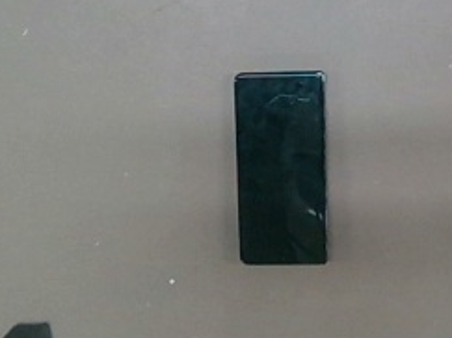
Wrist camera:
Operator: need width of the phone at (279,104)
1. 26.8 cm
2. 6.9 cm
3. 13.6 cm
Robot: 2
